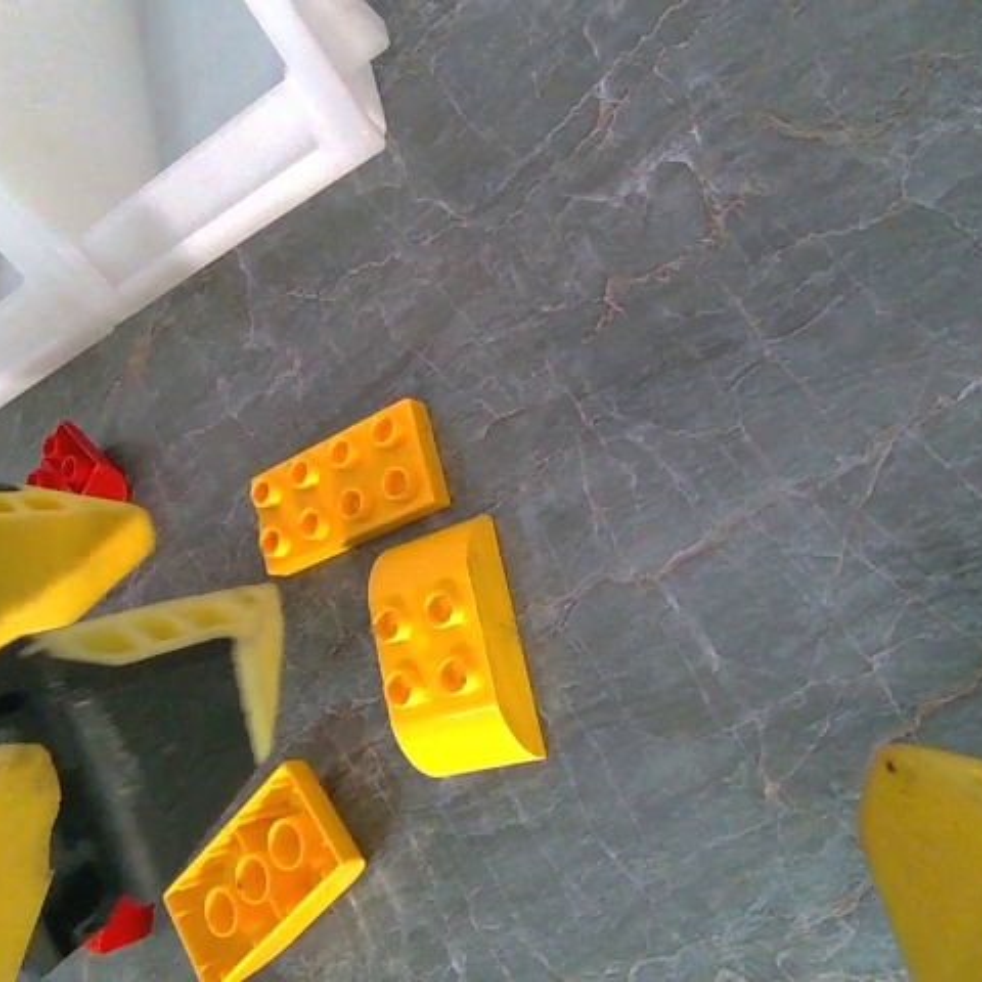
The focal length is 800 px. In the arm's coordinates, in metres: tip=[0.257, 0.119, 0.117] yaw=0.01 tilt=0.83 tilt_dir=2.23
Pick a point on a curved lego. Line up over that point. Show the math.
Curved lego: at (451, 643)
Going straight down, the gripper lands at: (718, 709)
Offset right in the image ≈ -0.058 m
Offset up in the image ≈ 0.014 m
Image right, in the arm's axes = (cos(yaw), sin(yaw)) = (cos(0.01), sin(0.01)) = (1.000, 0.010)
Image up, in the arm's axes = (-sin(yaw), cos(yaw)) = (-0.010, 1.000)
Move = offset right × image right + offset up × image up = -0.058 × (1.000, 0.010) + 0.014 × (-0.010, 1.000) = (-0.058, 0.013) m
Goal = tip + move = (0.257, 0.119) + (-0.058, 0.013) = (0.199, 0.132) m
Length of the move = √((-0.058)² + 0.013²) = 0.059 m
Lined up before moving (within 0.02 m)? 0.059 ≥ 0.02, so no
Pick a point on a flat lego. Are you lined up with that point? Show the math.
Flat lego: at (348, 483)
Going straight down, the gripper lands at: (718, 709)
Offset right in the image ≈ -0.098 m
Offset up in the image ≈ 0.058 m
Image right, in the arm's axes = (cos(yaw), sin(yaw)) = (cos(0.01), sin(0.01)) = (1.000, 0.010)
Image up, in the arm's axes = (-sin(yaw), cos(yaw)) = (-0.010, 1.000)
Move = offset right × image right + offset up × image up = -0.098 × (1.000, 0.010) + 0.058 × (-0.010, 1.000) = (-0.099, 0.057) m
Goal = tip + move = (0.257, 0.119) + (-0.099, 0.057) = (0.158, 0.176) m
Length of the move = √((-0.099)² + 0.057²) = 0.114 m
Lined up (within 0.02 m)? 0.114 ≥ 0.02, so no
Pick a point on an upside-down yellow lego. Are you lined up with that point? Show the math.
Upside-down yellow lego: at (262, 870)
Going straight down, the gripper lands at: (718, 709)
Offset right in the image ≈ -0.120 m
Offset up in the image ≈ -0.048 m
Image right, in the arm's axes = (cos(yaw), sin(yaw)) = (cos(0.01), sin(0.01)) = (1.000, 0.010)
Image up, in the arm's axes = (-sin(yaw), cos(yaw)) = (-0.010, 1.000)
Move = offset right × image right + offset up × image up = -0.120 × (1.000, 0.010) + (-0.048) × (-0.010, 1.000) = (-0.120, -0.049) m
Goal = tip + move = (0.257, 0.119) + (-0.120, -0.049) = (0.137, 0.070) m
Length of the move = √((-0.120)² + (-0.049)²) = 0.130 m
Lined up (within 0.02 m)? 0.130 ≥ 0.02, so no
